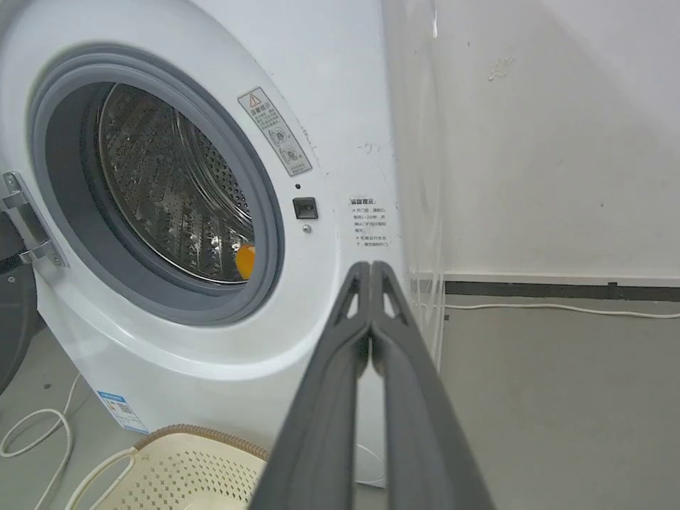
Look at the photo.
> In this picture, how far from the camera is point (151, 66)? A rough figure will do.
12 in.
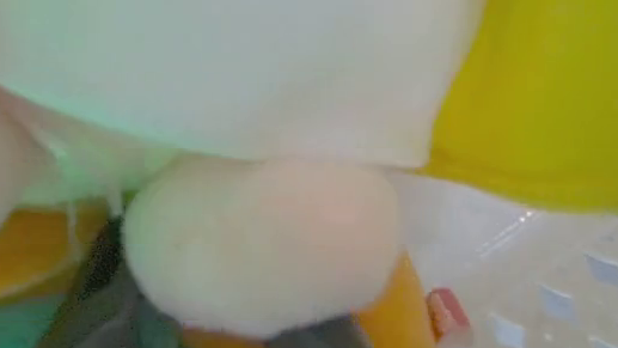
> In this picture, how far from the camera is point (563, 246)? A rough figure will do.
5 in.
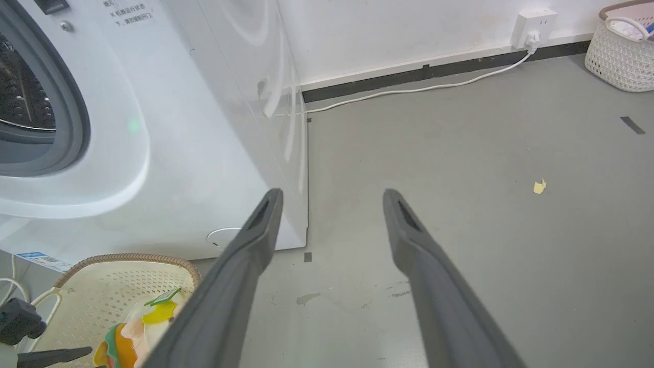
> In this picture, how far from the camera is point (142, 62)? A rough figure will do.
8 in.
